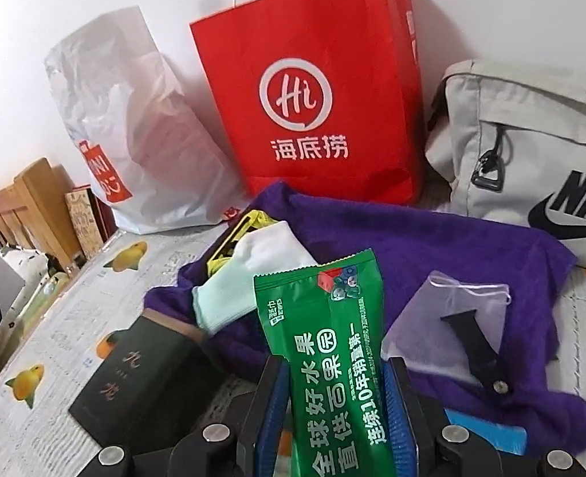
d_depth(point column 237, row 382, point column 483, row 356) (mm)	55
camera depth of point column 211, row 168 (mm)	472
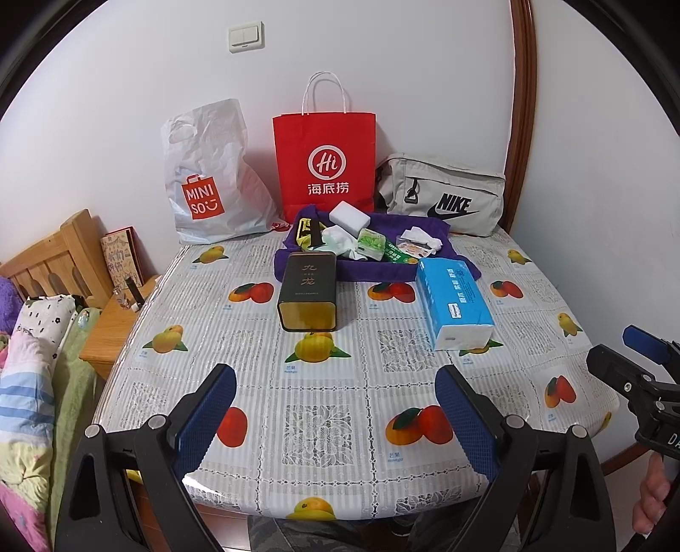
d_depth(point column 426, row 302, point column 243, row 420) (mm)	113
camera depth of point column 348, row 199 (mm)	606
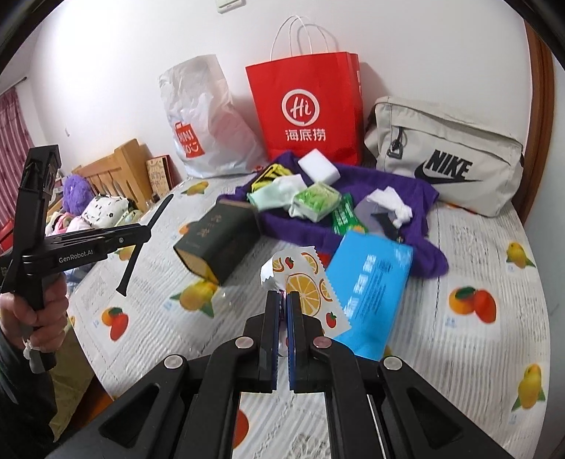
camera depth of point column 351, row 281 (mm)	216
